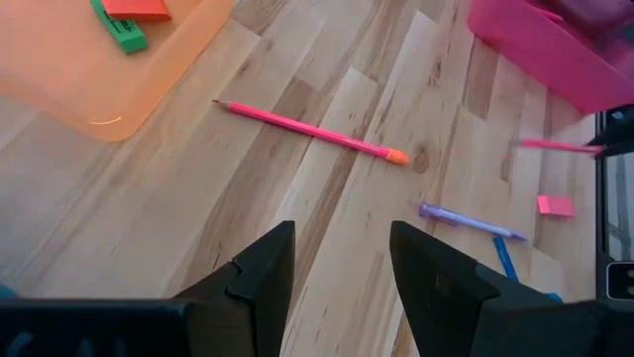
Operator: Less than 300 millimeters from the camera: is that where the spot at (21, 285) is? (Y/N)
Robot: Y
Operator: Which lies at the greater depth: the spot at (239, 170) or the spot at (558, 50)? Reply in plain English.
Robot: The spot at (558, 50), by depth.
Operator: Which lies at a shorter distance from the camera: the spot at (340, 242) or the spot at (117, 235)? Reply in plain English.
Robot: The spot at (117, 235) is closer.
